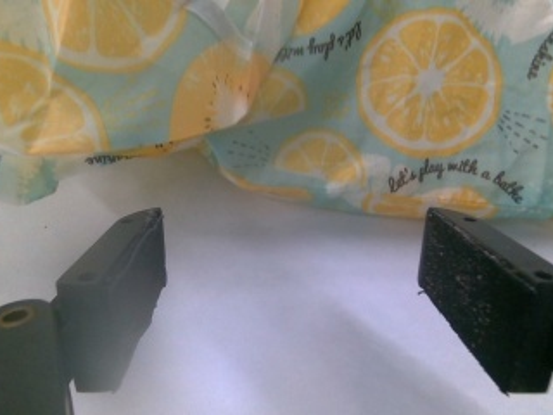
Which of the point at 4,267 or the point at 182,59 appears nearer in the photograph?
the point at 182,59

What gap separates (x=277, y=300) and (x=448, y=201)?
0.075m

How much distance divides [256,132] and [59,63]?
66 mm

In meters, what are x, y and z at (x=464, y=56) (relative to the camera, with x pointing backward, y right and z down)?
(-0.139, 0.068, -0.055)

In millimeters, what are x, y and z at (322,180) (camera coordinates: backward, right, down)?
(-145, 17, -10)

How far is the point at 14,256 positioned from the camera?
0.180 m

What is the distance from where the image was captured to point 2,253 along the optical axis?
18.4cm

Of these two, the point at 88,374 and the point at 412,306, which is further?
the point at 412,306

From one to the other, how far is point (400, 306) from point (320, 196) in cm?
5.1

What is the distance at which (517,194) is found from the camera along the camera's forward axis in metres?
0.144

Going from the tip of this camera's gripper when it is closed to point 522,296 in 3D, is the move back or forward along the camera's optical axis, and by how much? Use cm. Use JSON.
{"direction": "back", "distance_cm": 4.4}

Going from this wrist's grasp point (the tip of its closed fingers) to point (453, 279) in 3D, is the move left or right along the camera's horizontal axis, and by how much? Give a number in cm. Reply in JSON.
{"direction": "right", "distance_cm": 3.7}

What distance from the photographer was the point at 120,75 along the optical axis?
0.104 m

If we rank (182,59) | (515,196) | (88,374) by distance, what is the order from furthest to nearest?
1. (515,196)
2. (182,59)
3. (88,374)

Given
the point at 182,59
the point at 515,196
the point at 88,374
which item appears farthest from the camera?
the point at 515,196

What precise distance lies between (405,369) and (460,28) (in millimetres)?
122

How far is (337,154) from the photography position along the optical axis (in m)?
0.143

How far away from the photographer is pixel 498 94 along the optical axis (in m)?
0.140

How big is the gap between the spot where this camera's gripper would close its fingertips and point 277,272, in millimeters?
47

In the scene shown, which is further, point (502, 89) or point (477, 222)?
point (502, 89)

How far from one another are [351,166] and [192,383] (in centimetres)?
9.8

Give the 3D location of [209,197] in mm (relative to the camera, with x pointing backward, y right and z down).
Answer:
(-185, -33, -5)

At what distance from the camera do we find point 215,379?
13.2cm

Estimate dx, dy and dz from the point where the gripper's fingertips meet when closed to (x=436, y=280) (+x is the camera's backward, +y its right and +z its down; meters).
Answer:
(0.017, 0.036, 0.012)

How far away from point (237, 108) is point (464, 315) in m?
0.088

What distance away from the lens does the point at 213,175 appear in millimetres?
195

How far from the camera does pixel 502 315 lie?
74 mm
